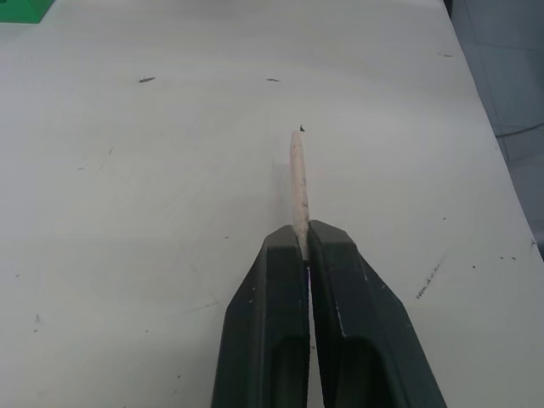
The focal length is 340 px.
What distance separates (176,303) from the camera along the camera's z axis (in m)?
0.107

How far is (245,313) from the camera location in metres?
0.065

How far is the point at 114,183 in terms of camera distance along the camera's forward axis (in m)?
0.131

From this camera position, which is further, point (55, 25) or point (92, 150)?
point (55, 25)

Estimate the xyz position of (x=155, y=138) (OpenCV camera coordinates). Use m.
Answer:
(-0.050, -0.028, 0.143)

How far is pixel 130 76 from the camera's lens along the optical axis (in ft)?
0.544

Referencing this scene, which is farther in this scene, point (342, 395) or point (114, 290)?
point (114, 290)

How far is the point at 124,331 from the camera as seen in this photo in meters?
0.103

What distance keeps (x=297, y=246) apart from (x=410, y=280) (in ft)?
0.182

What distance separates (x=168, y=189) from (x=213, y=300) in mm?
47

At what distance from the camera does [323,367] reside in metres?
0.067

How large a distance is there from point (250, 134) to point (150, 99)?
0.053 metres

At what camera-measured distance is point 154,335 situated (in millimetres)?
102

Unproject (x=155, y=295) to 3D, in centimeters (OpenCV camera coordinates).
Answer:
(-3.8, 3.0, 10.8)

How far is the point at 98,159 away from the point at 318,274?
4.32 inches

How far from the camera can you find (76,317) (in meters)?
0.105

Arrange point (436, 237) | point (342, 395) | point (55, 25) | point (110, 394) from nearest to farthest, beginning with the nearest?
1. point (342, 395)
2. point (110, 394)
3. point (436, 237)
4. point (55, 25)
